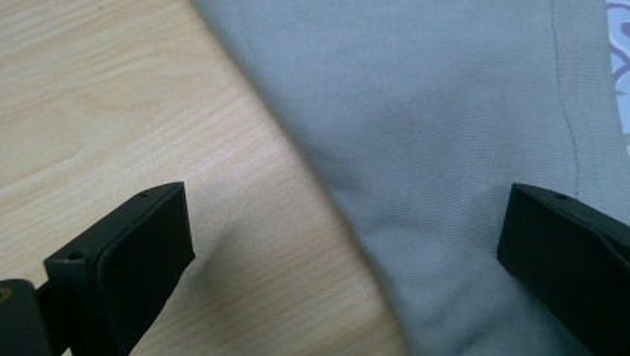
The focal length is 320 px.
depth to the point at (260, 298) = 9.8 cm
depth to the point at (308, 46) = 10.7 cm
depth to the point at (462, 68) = 10.2 cm
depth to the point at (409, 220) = 8.7 cm
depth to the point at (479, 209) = 8.9 cm
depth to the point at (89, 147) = 11.9 cm
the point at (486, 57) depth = 10.4 cm
